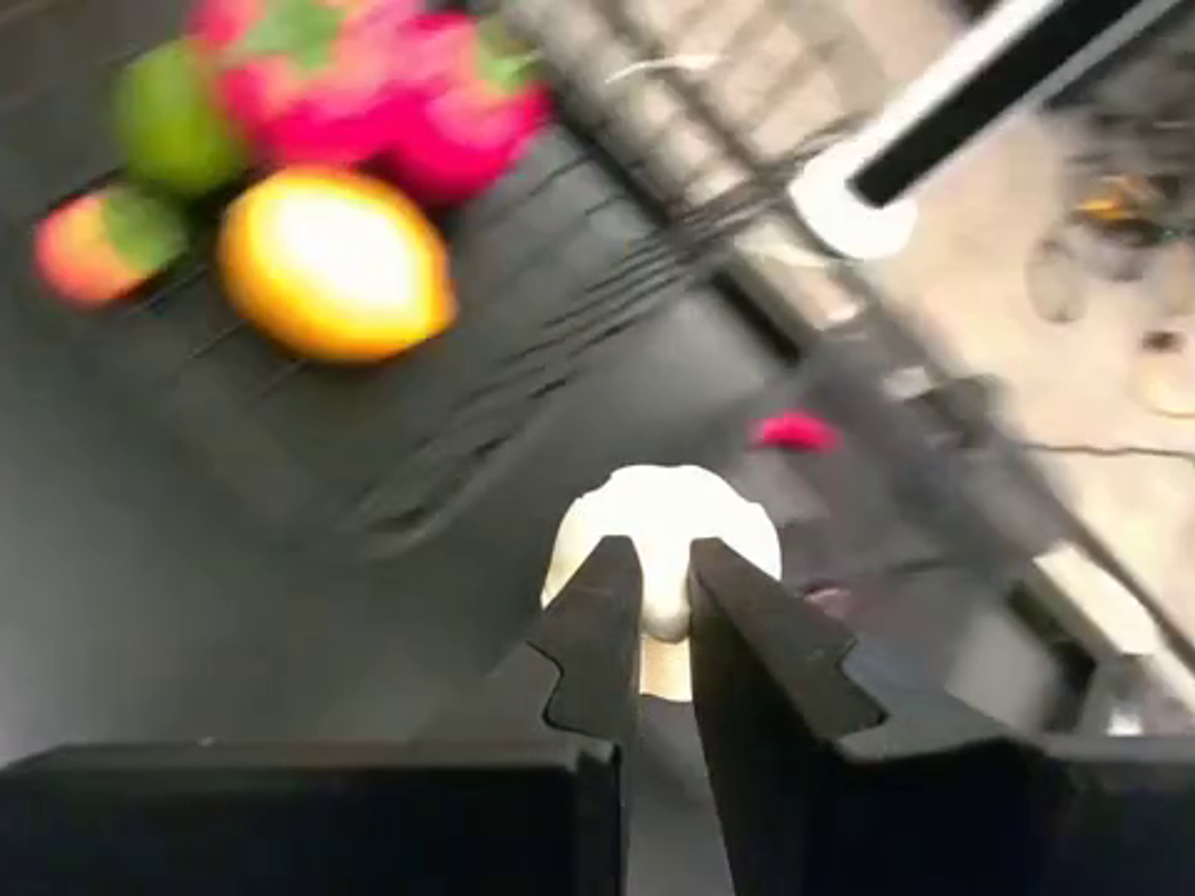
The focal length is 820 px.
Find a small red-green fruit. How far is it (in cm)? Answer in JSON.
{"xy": [110, 240], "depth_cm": 28.2}
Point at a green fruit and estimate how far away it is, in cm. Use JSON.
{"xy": [187, 158], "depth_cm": 29.1}
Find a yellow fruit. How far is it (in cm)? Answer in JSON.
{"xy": [332, 247], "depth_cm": 28.6}
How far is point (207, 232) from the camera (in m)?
0.322
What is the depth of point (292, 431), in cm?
31.2
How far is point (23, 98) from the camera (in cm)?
31.1
